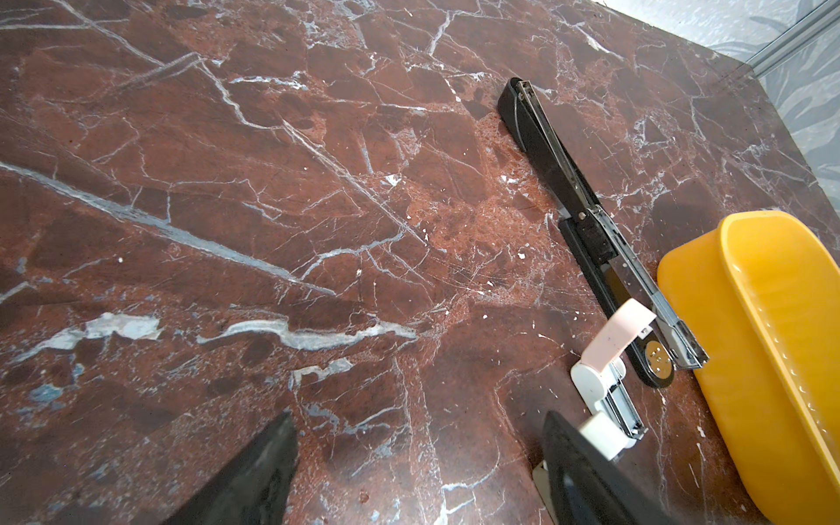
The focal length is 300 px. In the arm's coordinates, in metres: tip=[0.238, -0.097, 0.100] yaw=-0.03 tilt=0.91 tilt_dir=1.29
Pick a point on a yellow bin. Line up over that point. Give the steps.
Yellow bin: at (730, 290)
Going straight down, the gripper lands at: (369, 415)
Gap right in the image ≈ 0.264 m
Gap up in the image ≈ 0.076 m
Image right, in the arm's axes = (cos(yaw), sin(yaw)) = (cos(-0.03), sin(-0.03)) = (1.000, -0.030)
Image up, in the arm's axes = (-sin(yaw), cos(yaw)) = (0.030, 1.000)
Move = gap right × image right + gap up × image up = 0.264 × (1.000, -0.030) + 0.076 × (0.030, 1.000) = (0.266, 0.068) m
Goal = tip + move = (0.238, -0.097) + (0.266, 0.068) = (0.504, -0.029) m
Length of the move = √(0.266² + 0.068²) = 0.275 m
Lined up before the move (within 0.02 m)? 0.275 ≥ 0.02, so no
